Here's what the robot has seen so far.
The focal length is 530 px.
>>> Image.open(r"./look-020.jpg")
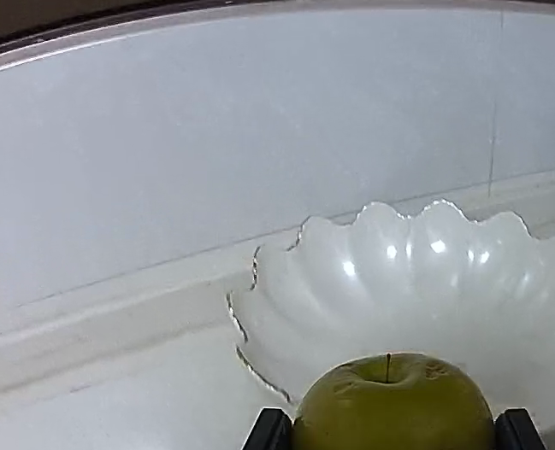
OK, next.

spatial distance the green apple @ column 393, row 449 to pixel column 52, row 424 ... 35.0 centimetres
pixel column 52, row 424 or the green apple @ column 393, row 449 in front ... the green apple @ column 393, row 449
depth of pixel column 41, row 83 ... 34.7 centimetres
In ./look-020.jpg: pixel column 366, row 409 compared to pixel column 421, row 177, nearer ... pixel column 366, row 409
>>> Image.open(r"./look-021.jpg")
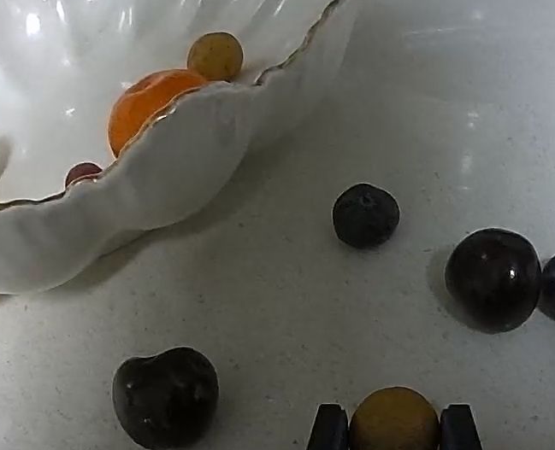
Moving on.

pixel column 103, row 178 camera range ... 12.7 centimetres
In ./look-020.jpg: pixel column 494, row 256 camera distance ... 43.1 centimetres
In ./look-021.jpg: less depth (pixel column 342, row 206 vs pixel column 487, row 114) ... pixel column 342, row 206
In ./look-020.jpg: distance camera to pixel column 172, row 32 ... 36.7 centimetres
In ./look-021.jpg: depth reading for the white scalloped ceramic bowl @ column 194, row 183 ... 15.5 centimetres
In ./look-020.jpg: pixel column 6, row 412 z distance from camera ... 37.6 centimetres
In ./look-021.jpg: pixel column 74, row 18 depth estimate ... 31.3 centimetres
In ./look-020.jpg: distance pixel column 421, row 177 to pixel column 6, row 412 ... 43.3 centimetres
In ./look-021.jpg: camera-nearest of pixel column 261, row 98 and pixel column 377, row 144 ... pixel column 261, row 98
